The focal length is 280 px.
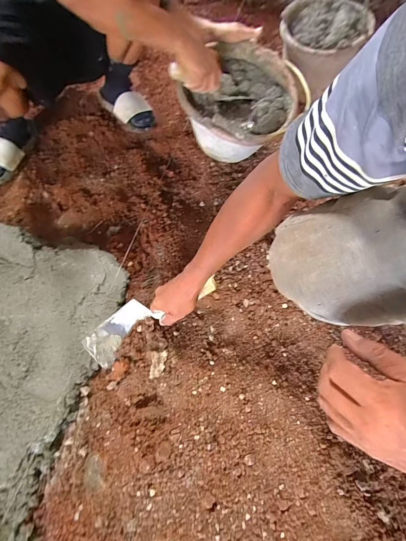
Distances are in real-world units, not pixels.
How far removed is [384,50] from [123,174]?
727mm

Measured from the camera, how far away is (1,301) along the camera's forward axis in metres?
0.615

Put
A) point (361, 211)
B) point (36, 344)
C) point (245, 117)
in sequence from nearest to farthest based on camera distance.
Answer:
point (361, 211) → point (36, 344) → point (245, 117)

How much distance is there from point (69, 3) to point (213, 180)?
0.460m

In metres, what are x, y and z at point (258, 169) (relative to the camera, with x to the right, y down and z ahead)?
(0.081, -0.146, 0.404)

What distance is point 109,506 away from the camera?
47.9cm

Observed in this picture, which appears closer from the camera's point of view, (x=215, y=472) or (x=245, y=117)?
(x=215, y=472)

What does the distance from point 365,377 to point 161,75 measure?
1133mm

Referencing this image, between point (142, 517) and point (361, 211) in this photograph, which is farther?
point (142, 517)

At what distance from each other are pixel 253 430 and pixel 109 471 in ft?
0.892

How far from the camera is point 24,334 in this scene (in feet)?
1.927

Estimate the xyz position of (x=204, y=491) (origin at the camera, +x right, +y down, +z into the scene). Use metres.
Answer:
(0.003, 0.390, 0.490)

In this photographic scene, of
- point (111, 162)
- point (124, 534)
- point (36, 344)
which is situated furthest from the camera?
point (111, 162)

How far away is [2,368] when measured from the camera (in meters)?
0.555

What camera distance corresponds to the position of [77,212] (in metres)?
0.751

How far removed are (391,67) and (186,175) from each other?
67.5 cm

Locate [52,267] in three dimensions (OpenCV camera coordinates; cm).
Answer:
(-35.2, -0.6, 64.9)

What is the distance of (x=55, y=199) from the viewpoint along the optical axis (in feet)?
2.499

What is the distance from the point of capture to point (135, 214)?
2.483 feet

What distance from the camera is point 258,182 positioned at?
0.403 m

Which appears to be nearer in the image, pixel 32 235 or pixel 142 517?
pixel 142 517

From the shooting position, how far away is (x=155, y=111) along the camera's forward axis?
2.985 ft

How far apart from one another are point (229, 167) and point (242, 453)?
0.703m
